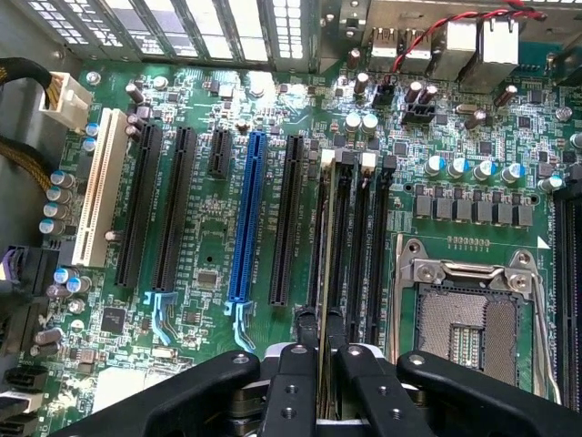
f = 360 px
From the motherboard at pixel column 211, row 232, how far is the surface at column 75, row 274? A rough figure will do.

roughly 8 cm

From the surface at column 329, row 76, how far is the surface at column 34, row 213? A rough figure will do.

roughly 18 cm

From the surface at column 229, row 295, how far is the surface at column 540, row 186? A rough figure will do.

roughly 17 cm

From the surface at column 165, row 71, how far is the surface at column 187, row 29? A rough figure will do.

roughly 4 cm

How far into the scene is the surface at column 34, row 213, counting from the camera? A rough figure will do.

roughly 20 cm

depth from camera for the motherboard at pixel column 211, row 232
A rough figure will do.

roughly 19 cm

